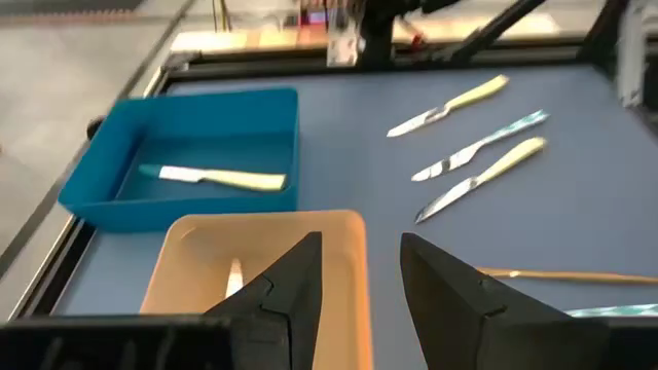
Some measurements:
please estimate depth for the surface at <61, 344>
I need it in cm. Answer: 3.5
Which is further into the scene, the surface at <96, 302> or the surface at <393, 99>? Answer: surface at <393, 99>
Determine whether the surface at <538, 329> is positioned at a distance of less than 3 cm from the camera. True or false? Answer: false
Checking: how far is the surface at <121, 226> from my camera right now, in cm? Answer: 37.8
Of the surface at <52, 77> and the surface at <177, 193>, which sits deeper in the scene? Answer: surface at <52, 77>
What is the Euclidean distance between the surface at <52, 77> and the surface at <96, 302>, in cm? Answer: 266.0
